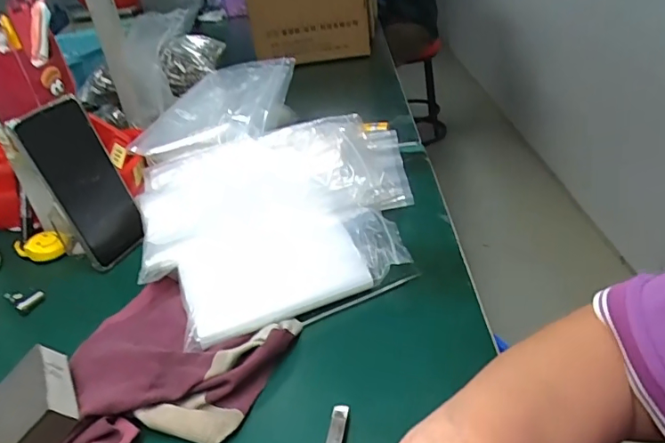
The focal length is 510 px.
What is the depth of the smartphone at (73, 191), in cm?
51.0
